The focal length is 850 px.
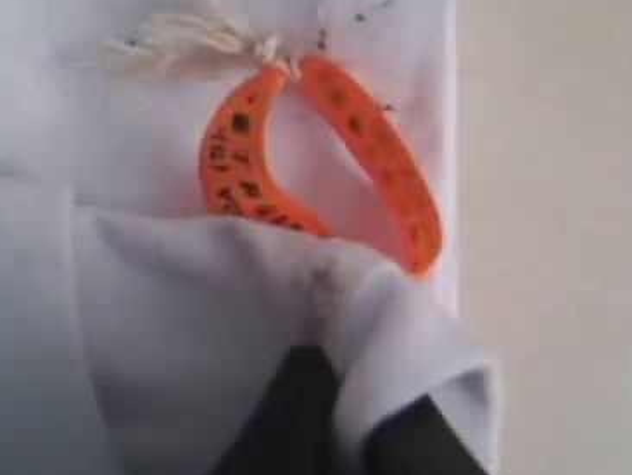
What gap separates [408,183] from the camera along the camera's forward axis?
0.13 metres

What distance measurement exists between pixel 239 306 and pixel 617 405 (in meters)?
0.07

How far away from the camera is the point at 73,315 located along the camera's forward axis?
0.13 m

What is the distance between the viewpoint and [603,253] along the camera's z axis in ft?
0.48

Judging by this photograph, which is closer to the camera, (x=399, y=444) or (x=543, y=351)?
(x=399, y=444)

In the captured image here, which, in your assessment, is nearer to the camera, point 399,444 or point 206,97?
point 399,444

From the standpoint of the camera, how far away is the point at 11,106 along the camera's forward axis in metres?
0.14

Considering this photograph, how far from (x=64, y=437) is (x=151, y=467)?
14mm

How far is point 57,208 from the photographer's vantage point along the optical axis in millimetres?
133

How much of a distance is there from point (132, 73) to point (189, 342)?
4.3 cm

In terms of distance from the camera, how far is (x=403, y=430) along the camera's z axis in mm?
93

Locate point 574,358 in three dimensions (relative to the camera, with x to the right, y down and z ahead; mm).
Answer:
(44, 21, 146)

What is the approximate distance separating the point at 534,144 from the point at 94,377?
8.1cm

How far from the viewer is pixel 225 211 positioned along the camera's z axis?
13.4 cm

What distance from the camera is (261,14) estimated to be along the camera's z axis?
0.14 m

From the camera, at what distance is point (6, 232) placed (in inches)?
5.19

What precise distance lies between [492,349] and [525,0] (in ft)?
0.20

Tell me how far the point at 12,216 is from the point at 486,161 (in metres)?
0.08

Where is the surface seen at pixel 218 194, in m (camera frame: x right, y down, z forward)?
(-0.015, -0.007, 0.134)

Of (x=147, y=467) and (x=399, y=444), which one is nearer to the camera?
(x=399, y=444)

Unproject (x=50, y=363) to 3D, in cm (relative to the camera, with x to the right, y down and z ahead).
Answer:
(-4.0, 1.9, 13.2)
